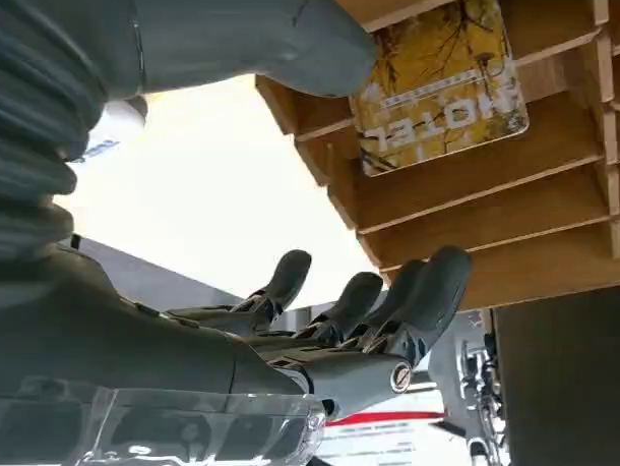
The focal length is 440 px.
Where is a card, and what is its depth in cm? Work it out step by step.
Location: (438, 86)
Opposite edges: (351, 106), (509, 60)
Size in pixels = √((509 − 351)² + (106 − 60)²) = 165 px
Physical size ≈ 5.4 cm
Depth = focal length × physical size / size in pixels = 440 × 5.4 / 165 = 14.4 cm
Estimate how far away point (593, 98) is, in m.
0.158
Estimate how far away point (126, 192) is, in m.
0.344
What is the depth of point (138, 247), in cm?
43.7
